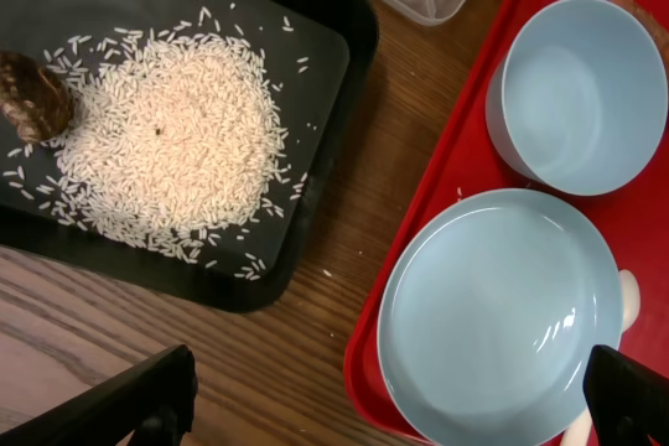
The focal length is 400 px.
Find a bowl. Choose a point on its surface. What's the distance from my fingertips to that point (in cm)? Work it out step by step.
Where the fingertips would meet: at (389, 366), depth ≈ 9.5 cm
Bowl: at (579, 86), depth ≈ 29.1 cm
Forward = object depth − fingertip depth = 29.1 − 9.5 = 19.6 cm
Right of the fingertips ≈ 13.6 cm
Down from the fingertips ≈ -13.4 cm
Straight-line distance = √(forward² + right² + down²) = √(19.6² + 13.6² + (-13.4)²) = 27.4 cm
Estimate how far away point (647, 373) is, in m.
0.076
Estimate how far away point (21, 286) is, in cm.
22.1
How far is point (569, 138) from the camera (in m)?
0.293
